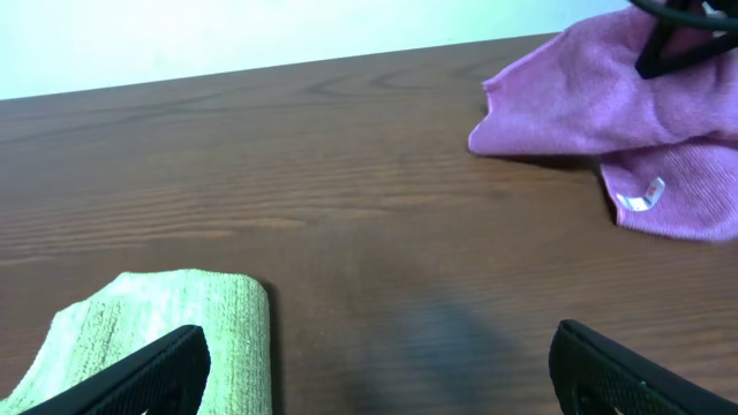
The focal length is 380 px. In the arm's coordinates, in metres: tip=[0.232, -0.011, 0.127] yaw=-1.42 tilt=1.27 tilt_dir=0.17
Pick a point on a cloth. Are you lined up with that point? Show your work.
Cloth: pixel (106, 326)
Spot straight below the gripper: below the image
Gap right in the image ~ -0.170 m
Gap up in the image ~ 0.069 m
Image right, in the arm's axes = (cos(yaw), sin(yaw)) = (cos(-1.42), sin(-1.42)) = (0.150, -0.989)
Image up, in the arm's axes = (-sin(yaw), cos(yaw)) = (0.989, 0.150)
Move = gap right * image right + gap up * image up = -0.170 * (0.150, -0.989) + 0.069 * (0.989, 0.150) = (0.043, 0.178) m
New position = tip + move = (0.232, -0.011) + (0.043, 0.178) = (0.275, 0.167) m
Distance to move = sqrt(0.043**2 + 0.178**2) = 0.183 m
Lined up (within 0.02 m)? 0.183 >= 0.02, so no
